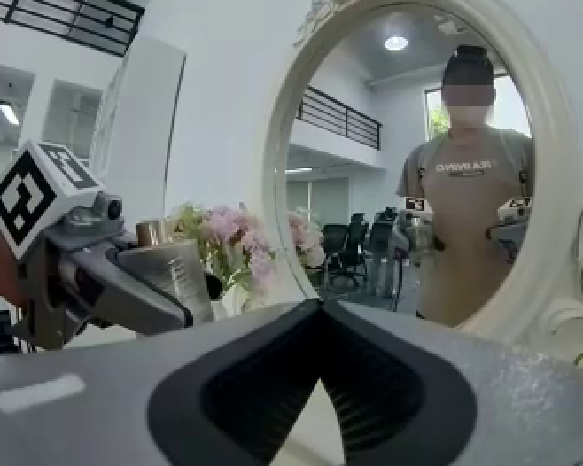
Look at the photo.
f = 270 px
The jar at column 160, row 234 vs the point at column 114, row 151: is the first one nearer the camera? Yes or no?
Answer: yes
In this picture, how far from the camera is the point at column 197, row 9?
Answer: 101.3 centimetres
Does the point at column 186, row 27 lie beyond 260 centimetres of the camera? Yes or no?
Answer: no
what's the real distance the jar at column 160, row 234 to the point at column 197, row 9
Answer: 139.7 centimetres
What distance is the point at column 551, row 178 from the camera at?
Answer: 19.9 centimetres
